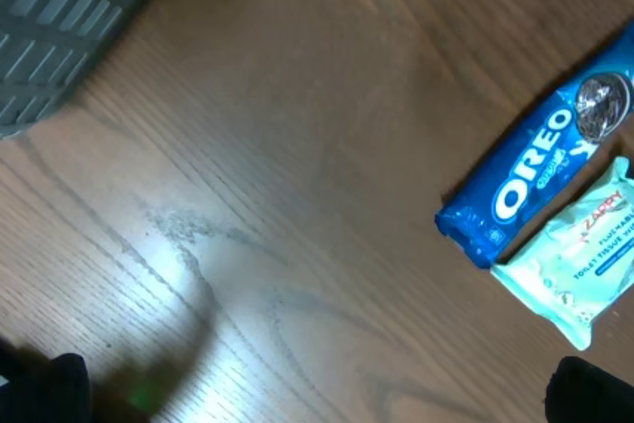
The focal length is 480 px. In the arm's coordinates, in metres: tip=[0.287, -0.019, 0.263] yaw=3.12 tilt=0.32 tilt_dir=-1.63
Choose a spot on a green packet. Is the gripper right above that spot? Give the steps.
Green packet: at (619, 232)
Spot straight below the gripper: (309, 208)
Gap right in the picture: about 0.209 m
Gap up in the picture: about -0.008 m
Picture right, in the arm's axes = (cos(yaw), sin(yaw)) = (cos(3.12), sin(3.12)) = (-1.000, 0.022)
Picture up, in the arm's axes = (-sin(yaw), cos(yaw)) = (-0.022, -1.000)
Move = gap right * picture right + gap up * picture up = 0.209 * (-1.000, 0.022) + (-0.008) * (-0.022, -1.000) = (-0.209, 0.013) m
New position = tip + move = (0.287, -0.019) + (-0.209, 0.013) = (0.078, -0.006) m
Distance to move = sqrt((-0.209)^2 + 0.013^2) = 0.209 m
Lined up (within 0.02 m)? 0.209 >= 0.02, so no
